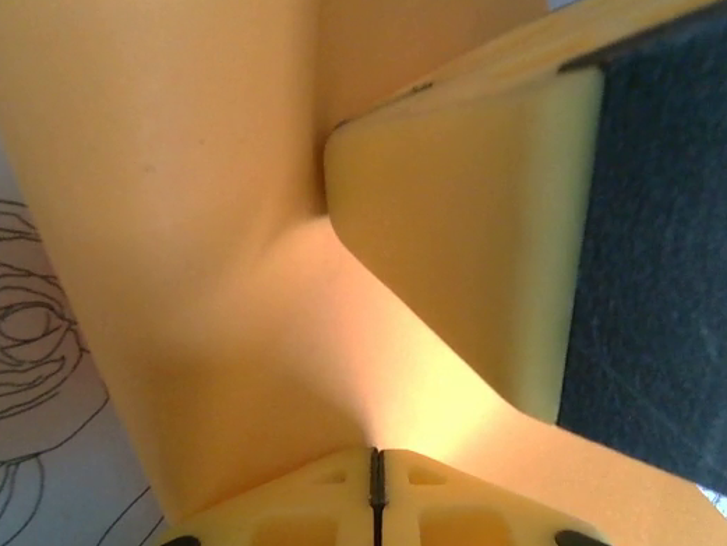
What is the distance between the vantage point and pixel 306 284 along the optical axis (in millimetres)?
79

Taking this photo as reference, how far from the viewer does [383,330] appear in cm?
9.0

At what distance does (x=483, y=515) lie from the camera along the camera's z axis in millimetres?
70

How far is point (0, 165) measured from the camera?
0.179 ft

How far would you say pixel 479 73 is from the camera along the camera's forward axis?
2.27 inches

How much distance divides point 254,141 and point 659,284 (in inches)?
1.91

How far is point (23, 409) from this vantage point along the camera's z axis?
2.36 inches

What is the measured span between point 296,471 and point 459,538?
0.025 m

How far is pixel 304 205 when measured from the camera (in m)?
0.076

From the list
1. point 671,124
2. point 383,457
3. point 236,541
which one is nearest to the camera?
point 671,124

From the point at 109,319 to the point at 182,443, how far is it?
2.0cm

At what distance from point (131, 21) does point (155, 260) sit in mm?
26

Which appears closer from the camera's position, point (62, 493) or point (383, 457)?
point (62, 493)

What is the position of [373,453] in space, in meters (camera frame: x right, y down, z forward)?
(0.002, 0.029, 0.087)

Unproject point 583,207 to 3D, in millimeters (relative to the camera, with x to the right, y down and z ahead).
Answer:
(18, -5, 44)

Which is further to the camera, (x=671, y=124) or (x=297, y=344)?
(x=297, y=344)

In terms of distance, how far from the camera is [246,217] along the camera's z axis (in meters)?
0.071

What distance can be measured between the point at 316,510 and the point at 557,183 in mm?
51

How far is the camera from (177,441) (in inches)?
2.81

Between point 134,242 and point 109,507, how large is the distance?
0.034m

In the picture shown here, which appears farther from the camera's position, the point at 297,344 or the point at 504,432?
the point at 504,432

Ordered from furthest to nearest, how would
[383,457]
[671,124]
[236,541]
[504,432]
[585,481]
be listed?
[585,481] → [504,432] → [383,457] → [236,541] → [671,124]

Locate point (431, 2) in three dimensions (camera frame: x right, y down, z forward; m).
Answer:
(0.010, -0.041, 0.083)
